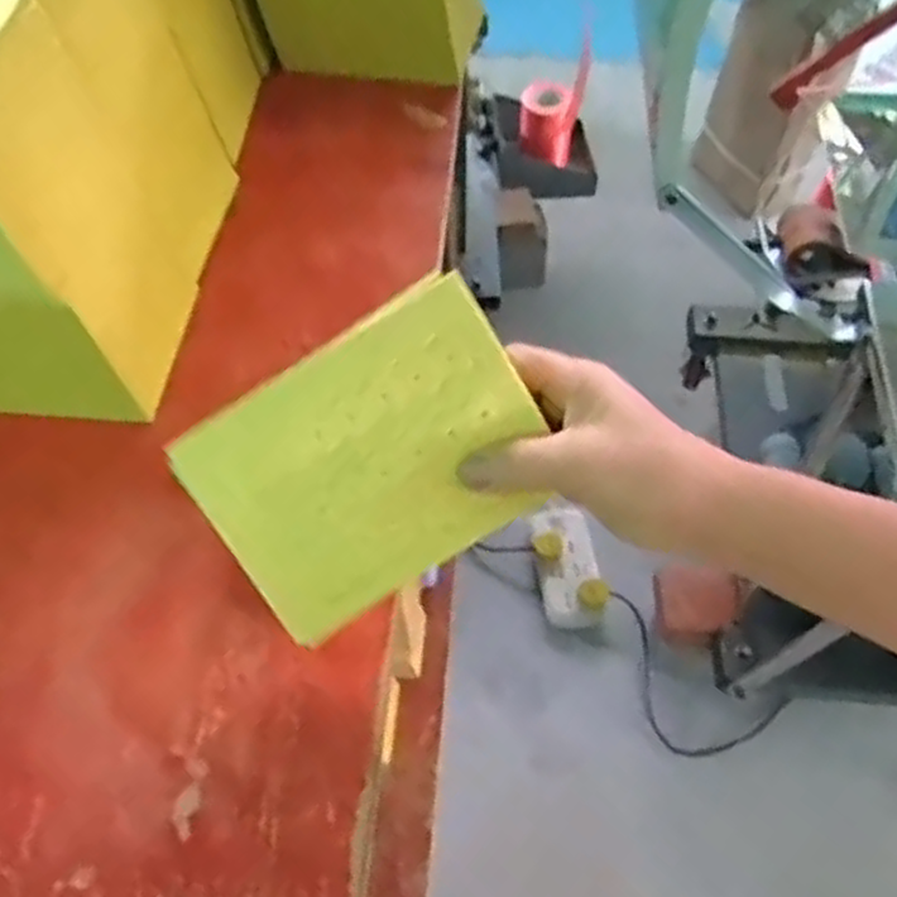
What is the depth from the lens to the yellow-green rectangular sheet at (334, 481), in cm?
41.0
